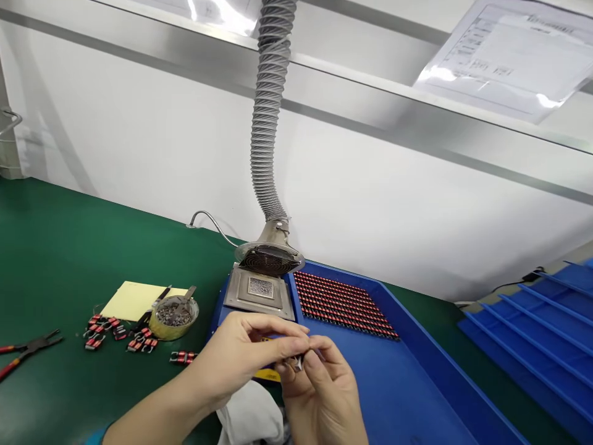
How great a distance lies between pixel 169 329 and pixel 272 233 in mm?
363

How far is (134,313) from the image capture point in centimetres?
30.9

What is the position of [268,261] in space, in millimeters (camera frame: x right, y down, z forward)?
(-73, 126, 472)

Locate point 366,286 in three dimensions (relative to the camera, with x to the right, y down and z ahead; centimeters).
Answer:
(23.8, 31.3, 80.9)

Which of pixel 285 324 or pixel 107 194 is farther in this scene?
pixel 107 194

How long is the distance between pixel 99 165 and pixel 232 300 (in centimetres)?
86.6

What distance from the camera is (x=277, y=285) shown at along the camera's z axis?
18.17 inches

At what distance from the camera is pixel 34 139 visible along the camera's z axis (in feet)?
1.671

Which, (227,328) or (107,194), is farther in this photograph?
(107,194)

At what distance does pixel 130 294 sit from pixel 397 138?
0.907 meters

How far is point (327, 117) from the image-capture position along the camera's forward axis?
0.633 meters

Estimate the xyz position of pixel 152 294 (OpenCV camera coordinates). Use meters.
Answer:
(-0.321, 0.216, 0.366)

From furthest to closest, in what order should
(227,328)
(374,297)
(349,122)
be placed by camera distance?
(374,297) > (349,122) > (227,328)

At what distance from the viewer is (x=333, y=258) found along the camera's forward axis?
949mm

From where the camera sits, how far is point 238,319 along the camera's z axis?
18.4 centimetres

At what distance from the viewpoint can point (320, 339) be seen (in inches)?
8.16

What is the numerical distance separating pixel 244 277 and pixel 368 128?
2.210 feet

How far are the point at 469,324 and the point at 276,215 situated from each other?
0.850m

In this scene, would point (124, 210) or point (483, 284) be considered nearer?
point (124, 210)

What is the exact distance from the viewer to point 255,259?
18.09 inches

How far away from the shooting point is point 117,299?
314mm

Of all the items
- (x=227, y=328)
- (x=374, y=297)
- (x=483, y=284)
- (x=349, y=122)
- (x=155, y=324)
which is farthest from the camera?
(x=483, y=284)

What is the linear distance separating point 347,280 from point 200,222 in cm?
67.1
